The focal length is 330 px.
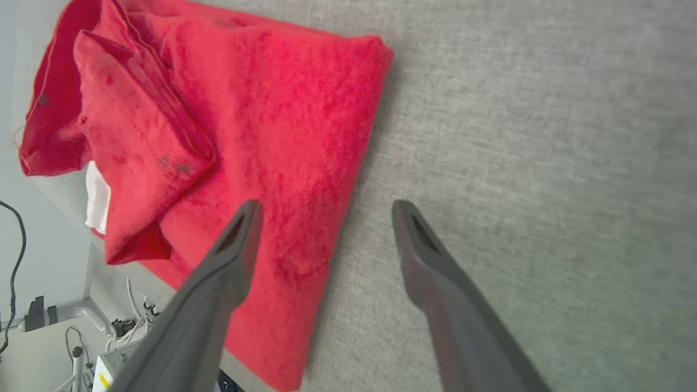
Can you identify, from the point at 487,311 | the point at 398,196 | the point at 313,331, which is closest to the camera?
the point at 487,311

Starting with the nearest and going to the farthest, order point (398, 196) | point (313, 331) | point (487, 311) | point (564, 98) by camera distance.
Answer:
point (487, 311), point (564, 98), point (398, 196), point (313, 331)

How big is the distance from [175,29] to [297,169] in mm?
87

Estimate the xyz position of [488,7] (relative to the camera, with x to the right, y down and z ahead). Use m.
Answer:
(0.043, -0.058, 0.102)

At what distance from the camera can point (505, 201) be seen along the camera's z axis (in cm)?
10.4

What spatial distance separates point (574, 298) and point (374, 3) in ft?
0.384

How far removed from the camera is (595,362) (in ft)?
0.318

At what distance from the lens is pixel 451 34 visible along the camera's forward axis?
107mm

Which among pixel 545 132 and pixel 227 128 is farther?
pixel 227 128

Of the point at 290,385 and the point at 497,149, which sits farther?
the point at 290,385

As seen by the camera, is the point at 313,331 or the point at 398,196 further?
the point at 313,331

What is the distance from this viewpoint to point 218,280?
74 mm

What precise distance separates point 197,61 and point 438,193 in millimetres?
113

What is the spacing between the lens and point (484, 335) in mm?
66

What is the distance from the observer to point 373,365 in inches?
5.39

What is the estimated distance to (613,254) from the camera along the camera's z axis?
9.2 cm

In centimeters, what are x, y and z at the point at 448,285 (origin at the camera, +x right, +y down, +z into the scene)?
(2.3, 2.0, 7.7)

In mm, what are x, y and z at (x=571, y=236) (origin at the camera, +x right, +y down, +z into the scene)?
(63, 11, 96)

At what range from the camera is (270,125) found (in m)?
0.126

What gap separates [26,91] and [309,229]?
49.3cm

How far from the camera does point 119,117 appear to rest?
13.3 centimetres

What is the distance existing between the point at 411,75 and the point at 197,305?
97 millimetres

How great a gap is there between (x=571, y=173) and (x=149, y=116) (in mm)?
153
